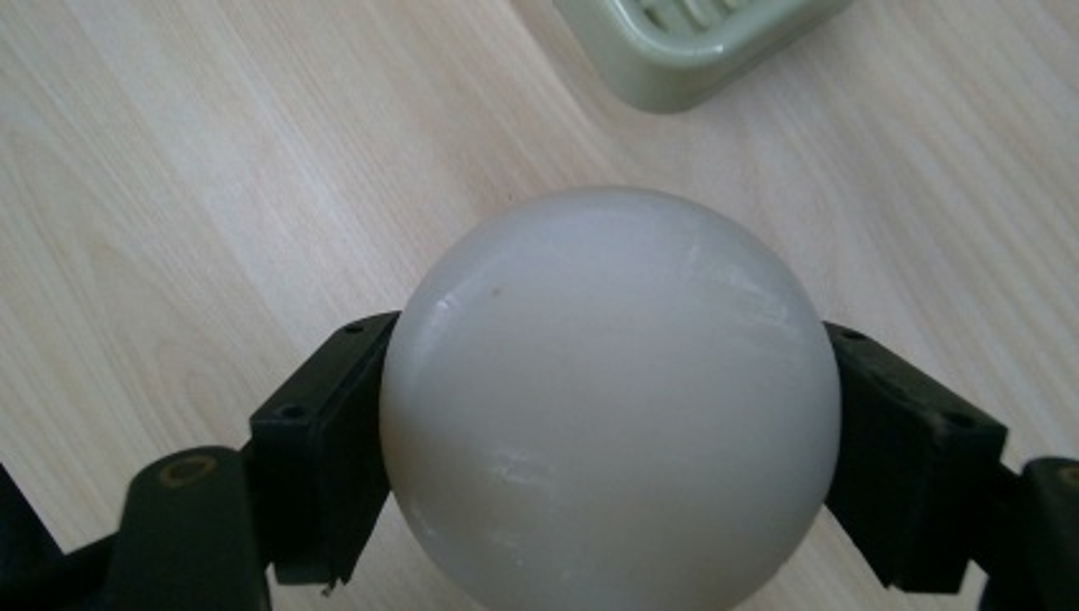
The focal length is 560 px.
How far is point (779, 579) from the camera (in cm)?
17.1
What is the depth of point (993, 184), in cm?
15.9
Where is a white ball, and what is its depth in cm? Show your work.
Position in the image: (612, 380)
Opposite edges: (382, 399), (838, 399)
Size in pixels = 838 - 382 = 456 px
Actual size ≈ 6.3 cm
Depth = focal length × actual size / size in pixels = 560 × 6.3 / 456 = 7.7 cm
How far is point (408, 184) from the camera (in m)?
0.169
